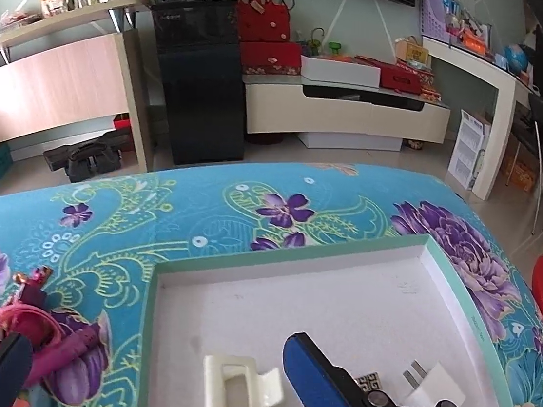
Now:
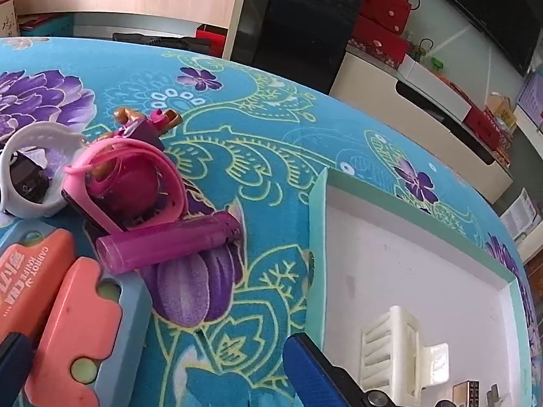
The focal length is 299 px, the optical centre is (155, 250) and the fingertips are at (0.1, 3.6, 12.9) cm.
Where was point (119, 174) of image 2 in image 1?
[16, 325]
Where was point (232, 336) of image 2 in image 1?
[104, 405]
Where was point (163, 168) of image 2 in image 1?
[40, 316]
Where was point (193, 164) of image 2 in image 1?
[73, 295]
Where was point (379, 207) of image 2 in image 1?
[225, 267]
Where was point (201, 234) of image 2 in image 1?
[68, 349]
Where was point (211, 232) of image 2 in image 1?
[75, 345]
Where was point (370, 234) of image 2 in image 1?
[218, 293]
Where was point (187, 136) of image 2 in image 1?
[67, 273]
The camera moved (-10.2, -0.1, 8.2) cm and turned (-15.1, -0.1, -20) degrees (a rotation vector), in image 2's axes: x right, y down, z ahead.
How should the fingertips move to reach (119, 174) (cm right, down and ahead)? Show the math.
In image 1: (16, 325)
Lens distortion: too large to triangulate
Estimated depth ≈ 14.3 cm
Right of the camera = (x − centre x) × depth ÷ focal length = (119 − 155) × 14.3 ÷ 299 = -1.7 cm
Down from the camera = (y − centre y) × depth ÷ focal length = (174 − 250) × 14.3 ÷ 299 = -3.6 cm
Offset = (right, down, depth) − fingertips = (-1.7, -3.6, 14.3) − (0.1, 3.6, 12.9) = (-1.8, -7.2, 1.4) cm
Between the fingers? no
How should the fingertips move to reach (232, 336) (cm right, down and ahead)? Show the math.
In image 1: (104, 405)
Lens distortion: too large to triangulate
Estimated depth ≈ 13.7 cm
Right of the camera ≈ 3.7 cm
Down from the camera ≈ 4.2 cm
Offset = (right, down, depth) − fingertips = (3.7, 4.2, 13.7) − (0.1, 3.6, 12.9) = (3.6, 0.6, 0.8) cm
Between the fingers? maybe
